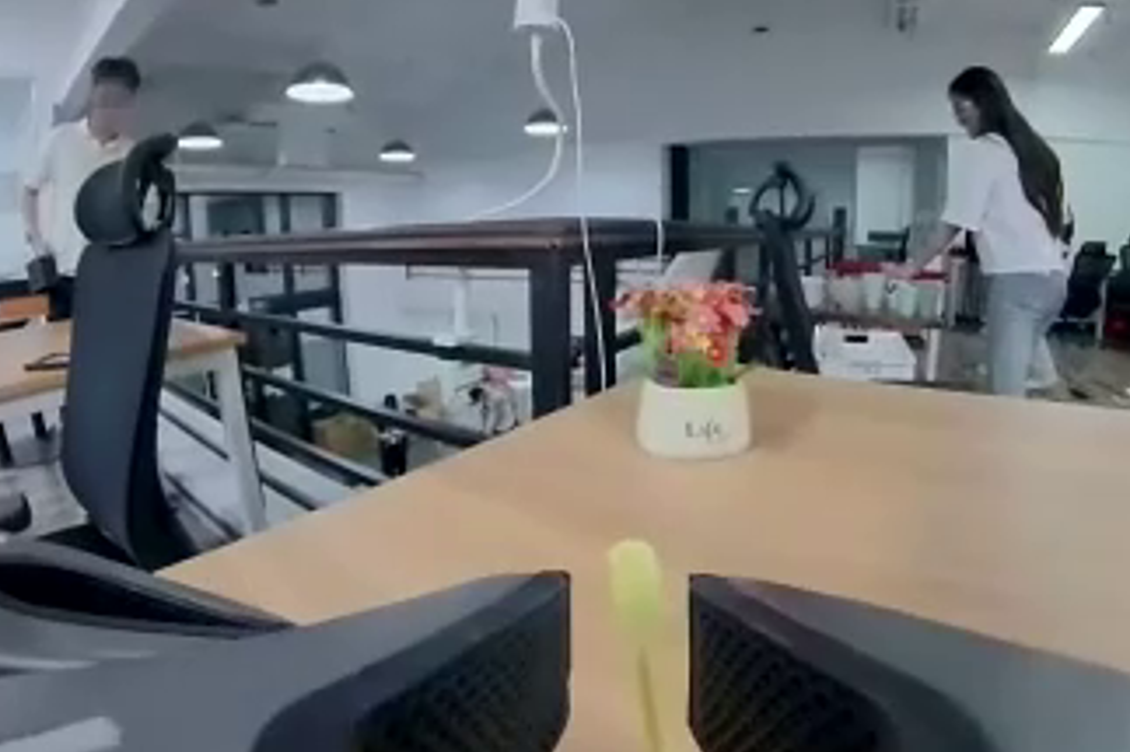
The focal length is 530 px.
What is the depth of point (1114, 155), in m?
3.631
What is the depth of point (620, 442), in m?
0.581
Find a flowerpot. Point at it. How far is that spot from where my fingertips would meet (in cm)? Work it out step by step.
Where the fingertips would meet: at (598, 554), depth ≈ 10.7 cm
Flowerpot: at (680, 424), depth ≈ 52.3 cm
Forward = object depth − fingertip depth = 52.3 − 10.7 = 41.6 cm
Right of the fingertips ≈ 5.7 cm
Down from the fingertips ≈ 6.6 cm
Distance = √(forward² + right² + down²) = √(41.6² + 5.7² + 6.6²) = 42.5 cm
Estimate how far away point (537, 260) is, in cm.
81.7
